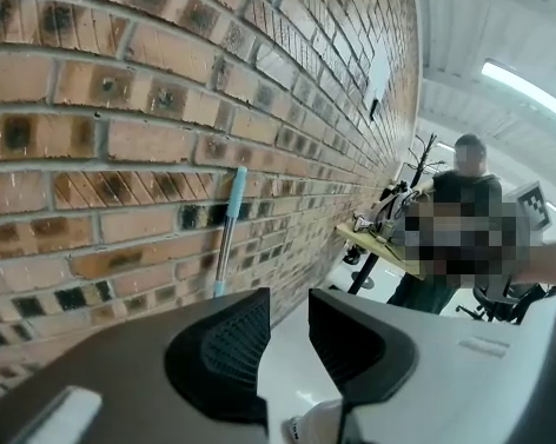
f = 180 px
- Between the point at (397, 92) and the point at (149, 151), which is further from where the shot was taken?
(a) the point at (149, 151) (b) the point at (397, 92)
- b
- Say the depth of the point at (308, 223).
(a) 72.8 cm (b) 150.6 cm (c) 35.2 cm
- a
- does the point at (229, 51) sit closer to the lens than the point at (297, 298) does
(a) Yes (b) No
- a
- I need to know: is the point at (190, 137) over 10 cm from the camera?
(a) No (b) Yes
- b
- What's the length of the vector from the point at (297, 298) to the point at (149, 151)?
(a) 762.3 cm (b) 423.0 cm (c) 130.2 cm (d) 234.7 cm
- c
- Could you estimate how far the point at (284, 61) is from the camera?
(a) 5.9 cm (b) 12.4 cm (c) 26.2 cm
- c
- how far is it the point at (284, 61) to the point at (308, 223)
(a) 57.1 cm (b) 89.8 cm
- a
